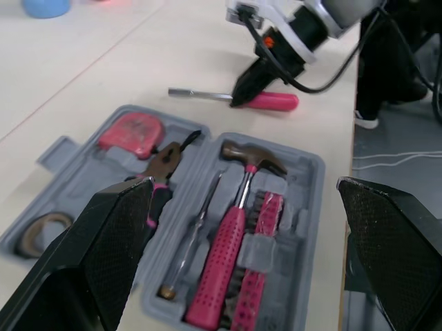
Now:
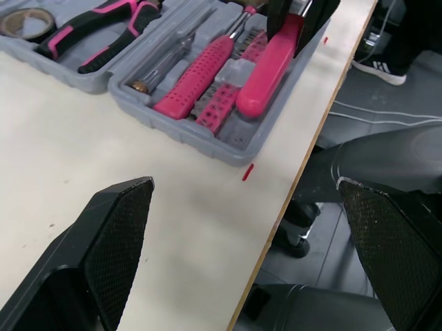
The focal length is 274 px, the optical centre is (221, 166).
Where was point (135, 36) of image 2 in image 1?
[153, 228]
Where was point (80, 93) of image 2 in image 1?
hidden
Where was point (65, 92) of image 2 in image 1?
hidden
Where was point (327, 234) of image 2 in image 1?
hidden
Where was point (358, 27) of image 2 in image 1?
[347, 155]
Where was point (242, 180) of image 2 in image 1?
out of view
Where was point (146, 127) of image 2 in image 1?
out of view
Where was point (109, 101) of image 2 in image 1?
[139, 309]
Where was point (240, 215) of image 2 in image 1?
out of view
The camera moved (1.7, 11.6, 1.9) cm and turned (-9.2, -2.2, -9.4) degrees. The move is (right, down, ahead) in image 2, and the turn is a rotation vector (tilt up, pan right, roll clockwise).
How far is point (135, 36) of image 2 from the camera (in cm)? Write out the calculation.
Match in image 1: (153, 228)
Lens distortion: small
With the camera's turn undone = (153, 228) rotated by (9.2, 2.2, 9.4) degrees = (160, 172)
Parallax in y = 172 − 36 = 136 px
Pixels from centre = 172 − 166 = 6 px
Depth = (focal length × move down − pixels from centre × move ahead) / parallax = (274 × 11.6 − 6 × 1.9) / 136 = (3178.4 − 11.4) / 136 = 3167 / 136 = 23.3 cm
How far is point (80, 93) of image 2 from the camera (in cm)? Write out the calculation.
Match in image 1: hidden, so can't triangulate
Depth by eye ≈ 21.3 cm
